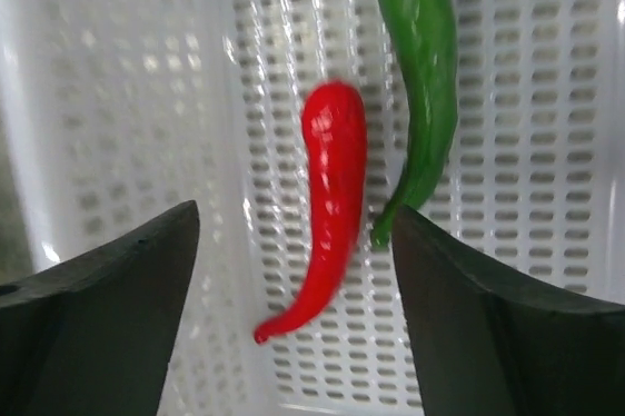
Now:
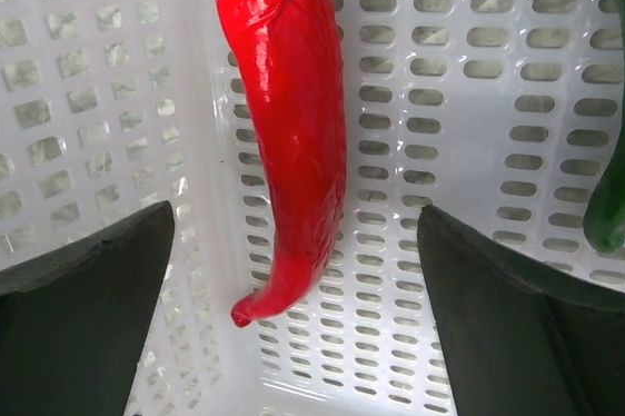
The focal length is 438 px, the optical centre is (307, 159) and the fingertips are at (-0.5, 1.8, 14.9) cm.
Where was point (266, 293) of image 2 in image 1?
[289, 311]
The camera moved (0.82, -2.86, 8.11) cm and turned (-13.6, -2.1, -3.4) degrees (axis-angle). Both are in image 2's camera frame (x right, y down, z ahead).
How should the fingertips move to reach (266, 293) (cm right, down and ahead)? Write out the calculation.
Same point in image 1: (289, 311)
Lens distortion: small
Corrected for the turn = (289, 311) rotated by (13.6, 2.1, 3.4) degrees = (300, 201)
Shift in y = 201 − 293 = -92 px
Pixels from centre = 201 − 159 = 42 px
Depth = (focal length × move down − pixels from centre × move ahead) / shift = (438 × (-2.86) − 42 × 8.11) / (-92) = (-1252.68 − 340.62) / (-92) = -1593.3 / (-92) = 17.3 cm
Right of the camera = (x − centre x) × depth / focal length = (266 − 307) × 17.3 / 438 = -1.6 cm
Down from the camera = (y − centre y) × depth / focal length = (293 − 159) × 17.3 / 438 = 5.3 cm
Offset = (right, down, depth) − fingertips = (-1.6, 5.3, 17.3) − (-0.5, 1.8, 14.9) = (-1.1, 3.5, 2.4) cm
Would the fingertips close on that exact spot? no
